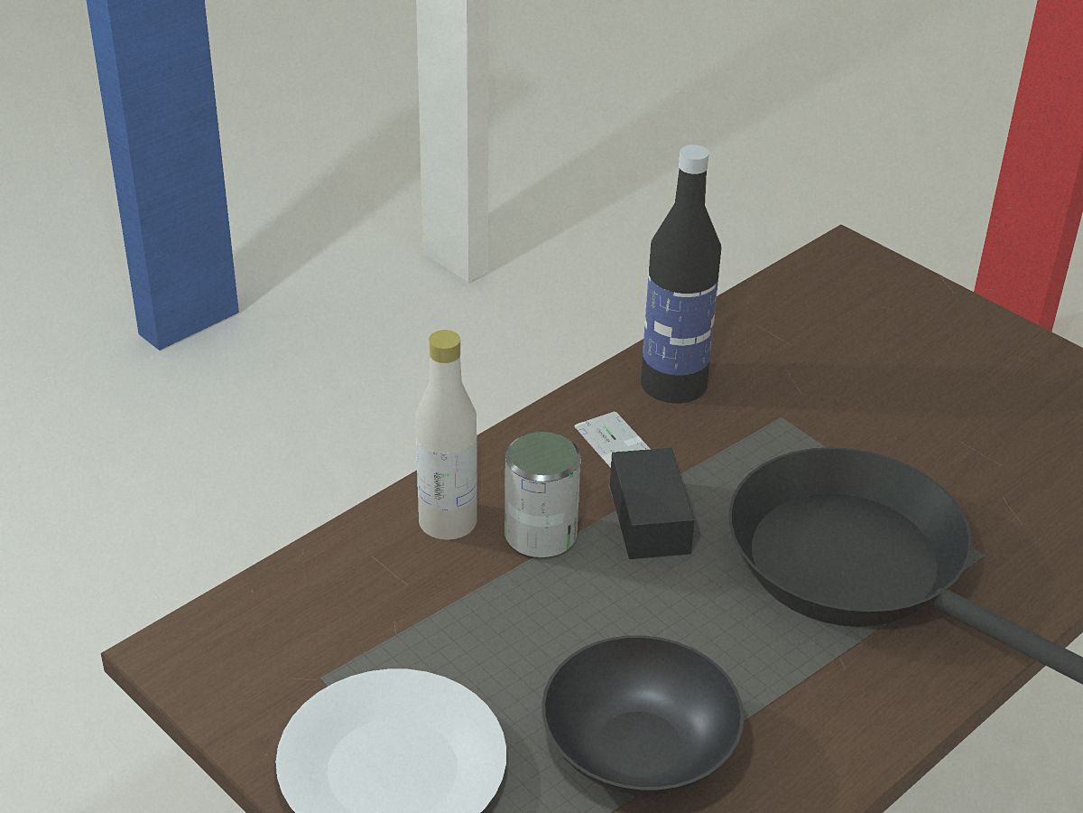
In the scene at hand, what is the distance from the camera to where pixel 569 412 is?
6.224 feet

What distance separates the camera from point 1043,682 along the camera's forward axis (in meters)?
2.453

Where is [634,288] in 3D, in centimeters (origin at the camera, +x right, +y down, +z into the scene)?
(17.6, -22.2, 320.8)

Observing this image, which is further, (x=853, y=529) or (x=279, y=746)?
(x=853, y=529)

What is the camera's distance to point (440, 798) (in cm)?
147.1

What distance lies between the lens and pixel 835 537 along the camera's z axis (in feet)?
5.705

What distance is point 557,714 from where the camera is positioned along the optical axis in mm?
1513

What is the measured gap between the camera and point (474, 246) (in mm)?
3167

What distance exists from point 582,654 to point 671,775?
5.33 inches

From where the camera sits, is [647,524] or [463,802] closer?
[463,802]

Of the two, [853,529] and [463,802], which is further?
[853,529]

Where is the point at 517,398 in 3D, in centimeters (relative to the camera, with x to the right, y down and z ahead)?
(-4.1, -1.3, 294.0)

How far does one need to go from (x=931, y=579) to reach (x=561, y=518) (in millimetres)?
374

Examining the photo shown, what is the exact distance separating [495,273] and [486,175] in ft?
0.716

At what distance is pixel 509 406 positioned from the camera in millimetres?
2922

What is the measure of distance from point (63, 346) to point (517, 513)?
1.596m

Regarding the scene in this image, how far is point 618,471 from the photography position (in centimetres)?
174.6
